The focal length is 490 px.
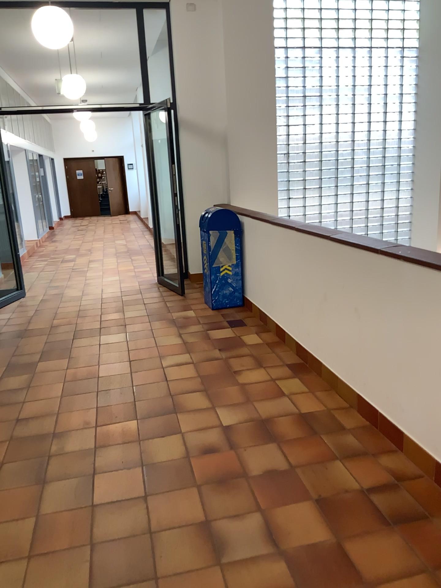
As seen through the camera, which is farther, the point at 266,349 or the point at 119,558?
the point at 266,349

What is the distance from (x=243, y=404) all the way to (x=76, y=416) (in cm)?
107

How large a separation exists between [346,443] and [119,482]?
122 centimetres

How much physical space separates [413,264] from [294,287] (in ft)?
5.35

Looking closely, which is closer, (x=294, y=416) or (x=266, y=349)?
(x=294, y=416)

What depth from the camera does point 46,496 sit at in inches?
92.4

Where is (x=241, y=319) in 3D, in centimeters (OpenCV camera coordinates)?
(22, 32, 486)

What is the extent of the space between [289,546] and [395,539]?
1.41ft

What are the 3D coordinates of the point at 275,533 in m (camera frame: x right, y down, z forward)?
(0.23, 1.02, 2.03)

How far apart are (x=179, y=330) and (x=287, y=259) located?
1254 millimetres

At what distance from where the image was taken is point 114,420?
3.02 m

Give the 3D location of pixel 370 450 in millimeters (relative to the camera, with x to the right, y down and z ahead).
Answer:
(793, 858, 2572)

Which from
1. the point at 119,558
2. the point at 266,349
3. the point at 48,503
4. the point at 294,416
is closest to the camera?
the point at 119,558

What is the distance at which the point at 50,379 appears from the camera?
370cm

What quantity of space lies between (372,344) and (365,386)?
0.28m

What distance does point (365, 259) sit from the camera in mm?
2793

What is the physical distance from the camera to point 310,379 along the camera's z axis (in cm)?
347

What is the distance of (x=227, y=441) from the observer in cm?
273

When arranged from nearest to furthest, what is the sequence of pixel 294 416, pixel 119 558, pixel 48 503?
1. pixel 119 558
2. pixel 48 503
3. pixel 294 416

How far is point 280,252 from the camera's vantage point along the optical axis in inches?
165

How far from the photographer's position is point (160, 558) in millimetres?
1916

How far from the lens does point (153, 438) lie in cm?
280
